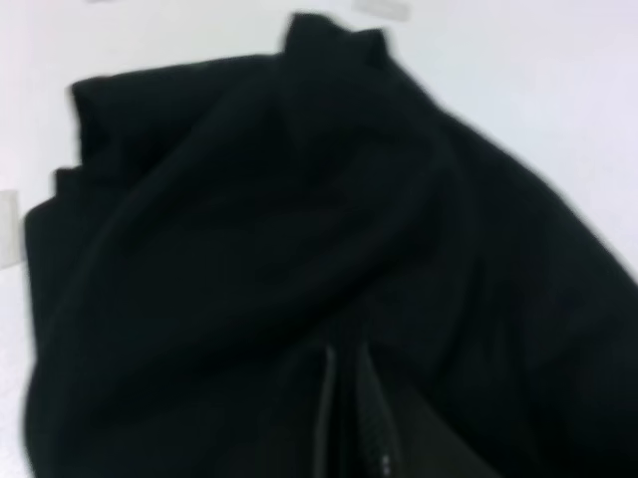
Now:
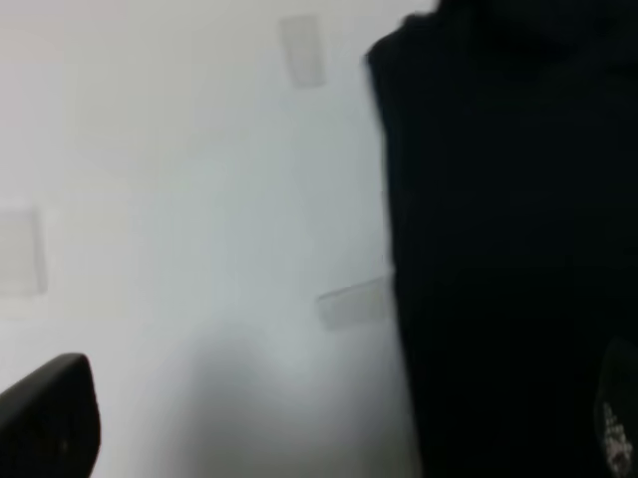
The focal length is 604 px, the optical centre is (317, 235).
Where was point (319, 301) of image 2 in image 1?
out of view
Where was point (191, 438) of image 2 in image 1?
out of view
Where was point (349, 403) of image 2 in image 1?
out of view
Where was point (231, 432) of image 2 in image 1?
out of view
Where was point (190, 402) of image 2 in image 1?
out of view
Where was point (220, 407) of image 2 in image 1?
out of view
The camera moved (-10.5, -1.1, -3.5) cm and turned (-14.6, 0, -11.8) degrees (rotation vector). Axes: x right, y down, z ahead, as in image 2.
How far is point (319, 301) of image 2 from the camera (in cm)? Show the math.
In image 1: out of view, so can't triangulate
Estimated depth ≈ 22.1 cm
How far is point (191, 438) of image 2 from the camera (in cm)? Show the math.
In image 1: out of view, so can't triangulate
Estimated depth ≈ 20.0 cm
